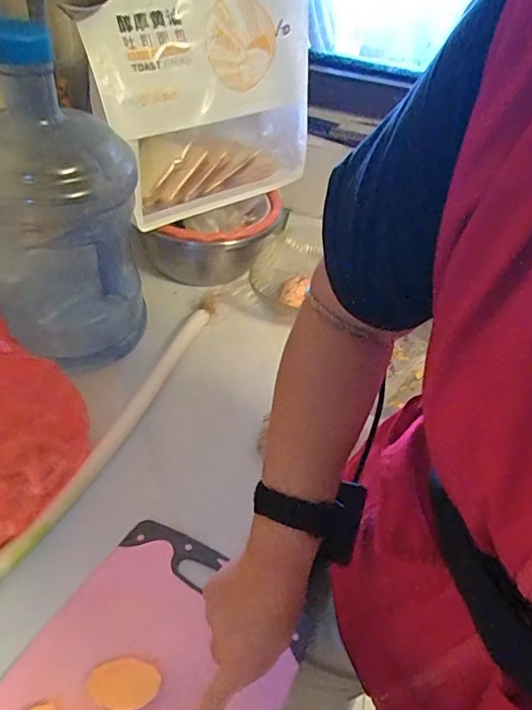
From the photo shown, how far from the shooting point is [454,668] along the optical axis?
0.364 meters

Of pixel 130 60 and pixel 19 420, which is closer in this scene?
pixel 19 420

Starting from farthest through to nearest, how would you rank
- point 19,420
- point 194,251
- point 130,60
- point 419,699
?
1. point 194,251
2. point 130,60
3. point 19,420
4. point 419,699

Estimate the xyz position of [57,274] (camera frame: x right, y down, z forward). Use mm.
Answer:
(-248, -95, 615)

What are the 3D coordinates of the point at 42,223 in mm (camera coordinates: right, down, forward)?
(-233, -136, 539)

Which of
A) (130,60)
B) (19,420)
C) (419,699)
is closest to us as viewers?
(419,699)

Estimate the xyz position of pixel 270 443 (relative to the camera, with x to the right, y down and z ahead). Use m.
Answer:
(0.003, 0.070, 0.411)

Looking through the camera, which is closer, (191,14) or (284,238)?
(191,14)

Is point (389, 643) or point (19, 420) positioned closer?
point (389, 643)

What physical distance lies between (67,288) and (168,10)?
38.8 cm

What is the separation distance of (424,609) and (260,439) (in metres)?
0.291

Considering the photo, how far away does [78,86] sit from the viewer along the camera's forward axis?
793mm

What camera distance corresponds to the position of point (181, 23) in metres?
0.713

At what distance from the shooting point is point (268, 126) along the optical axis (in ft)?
2.727

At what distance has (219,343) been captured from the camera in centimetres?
78.8

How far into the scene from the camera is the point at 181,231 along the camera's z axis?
776 millimetres

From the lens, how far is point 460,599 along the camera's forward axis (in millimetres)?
339

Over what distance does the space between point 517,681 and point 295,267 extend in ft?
2.240

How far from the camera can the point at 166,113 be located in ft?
2.398

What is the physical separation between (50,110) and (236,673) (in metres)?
0.611

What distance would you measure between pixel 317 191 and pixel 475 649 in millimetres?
884

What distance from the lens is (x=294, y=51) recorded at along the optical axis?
78.7cm

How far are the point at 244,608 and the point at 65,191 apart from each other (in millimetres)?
430
